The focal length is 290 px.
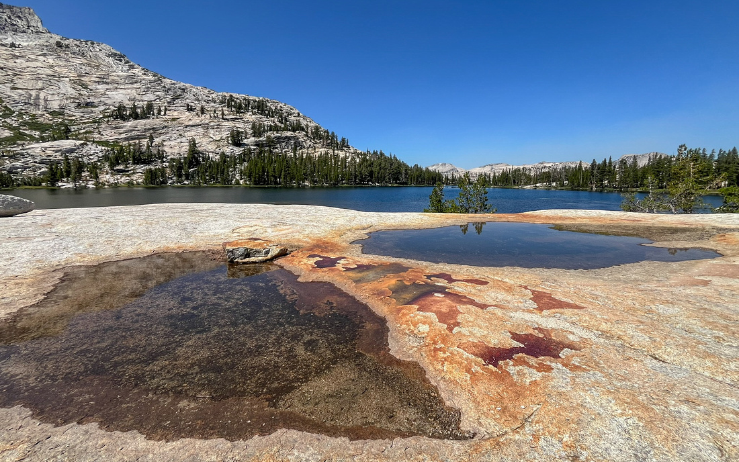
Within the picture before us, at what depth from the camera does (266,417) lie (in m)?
5.14

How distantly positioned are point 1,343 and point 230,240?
12.1 meters

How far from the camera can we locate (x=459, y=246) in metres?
19.4

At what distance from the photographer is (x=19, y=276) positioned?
1166 centimetres

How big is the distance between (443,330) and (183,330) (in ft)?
24.3

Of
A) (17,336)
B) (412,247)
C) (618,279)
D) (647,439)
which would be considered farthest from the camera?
(412,247)

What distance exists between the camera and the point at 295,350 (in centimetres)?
732

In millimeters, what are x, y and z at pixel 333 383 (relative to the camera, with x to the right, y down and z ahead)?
(-758, 3222, 6074)

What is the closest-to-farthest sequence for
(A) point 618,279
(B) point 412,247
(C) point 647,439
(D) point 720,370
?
(C) point 647,439 → (D) point 720,370 → (A) point 618,279 → (B) point 412,247

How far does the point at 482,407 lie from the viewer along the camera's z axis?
17.1 feet

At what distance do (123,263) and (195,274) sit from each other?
4374mm

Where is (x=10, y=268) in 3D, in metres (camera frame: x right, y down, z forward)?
(-15.30, 1.59, 12.27)

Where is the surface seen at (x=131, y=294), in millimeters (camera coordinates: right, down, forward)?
(-9002, 2400, 10891)

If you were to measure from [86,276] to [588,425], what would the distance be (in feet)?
57.7

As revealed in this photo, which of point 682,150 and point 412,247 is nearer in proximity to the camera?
point 412,247

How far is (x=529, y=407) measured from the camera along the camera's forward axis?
504 cm

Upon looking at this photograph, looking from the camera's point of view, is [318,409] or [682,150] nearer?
[318,409]

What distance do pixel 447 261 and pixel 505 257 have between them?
376cm

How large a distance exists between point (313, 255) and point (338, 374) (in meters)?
10.1

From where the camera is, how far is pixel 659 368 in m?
5.89

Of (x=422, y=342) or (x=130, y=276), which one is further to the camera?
(x=130, y=276)

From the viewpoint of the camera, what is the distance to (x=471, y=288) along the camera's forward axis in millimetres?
10672

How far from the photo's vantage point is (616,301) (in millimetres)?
9328
